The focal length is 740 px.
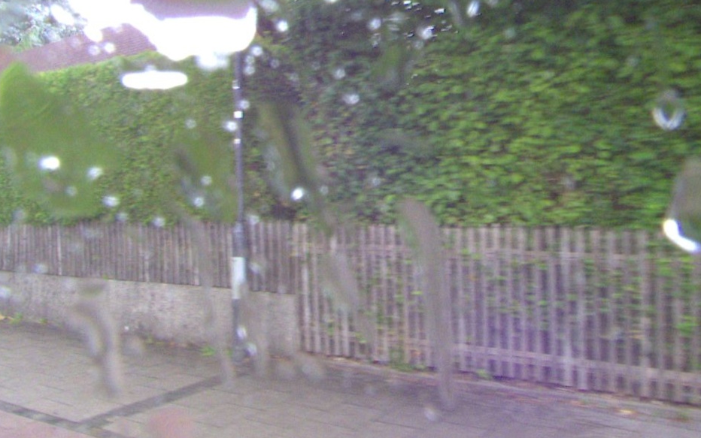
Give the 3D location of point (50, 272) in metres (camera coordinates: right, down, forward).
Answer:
(-3.29, 0.56, 8.36)

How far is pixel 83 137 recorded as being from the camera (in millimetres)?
7628

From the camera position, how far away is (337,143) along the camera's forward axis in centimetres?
589

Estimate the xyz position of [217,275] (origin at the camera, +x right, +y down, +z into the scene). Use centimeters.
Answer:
(-117, 48, 662)

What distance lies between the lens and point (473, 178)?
5040 mm

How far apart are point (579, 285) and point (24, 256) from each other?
6.62m

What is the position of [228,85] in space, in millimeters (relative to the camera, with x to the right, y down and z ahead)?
(-1011, -1080, 6227)

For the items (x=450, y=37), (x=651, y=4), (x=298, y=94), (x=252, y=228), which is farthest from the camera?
(x=298, y=94)

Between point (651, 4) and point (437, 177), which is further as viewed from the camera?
point (437, 177)

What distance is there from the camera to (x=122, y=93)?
719 cm

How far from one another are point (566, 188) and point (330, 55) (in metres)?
2.08

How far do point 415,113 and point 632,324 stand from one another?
2051mm

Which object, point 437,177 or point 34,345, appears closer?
point 437,177

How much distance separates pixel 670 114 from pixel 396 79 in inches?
74.7

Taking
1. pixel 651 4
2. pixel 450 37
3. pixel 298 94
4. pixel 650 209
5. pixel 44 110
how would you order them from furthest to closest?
pixel 44 110 → pixel 298 94 → pixel 450 37 → pixel 650 209 → pixel 651 4

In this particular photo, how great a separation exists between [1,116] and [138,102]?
275 centimetres

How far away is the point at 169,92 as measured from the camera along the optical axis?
21.8 ft

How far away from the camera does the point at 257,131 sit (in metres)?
6.33

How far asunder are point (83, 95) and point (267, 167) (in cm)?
243

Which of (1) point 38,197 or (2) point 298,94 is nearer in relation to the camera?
(2) point 298,94

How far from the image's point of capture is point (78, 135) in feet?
25.2

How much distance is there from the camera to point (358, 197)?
18.4ft

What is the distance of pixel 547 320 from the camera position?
189 inches
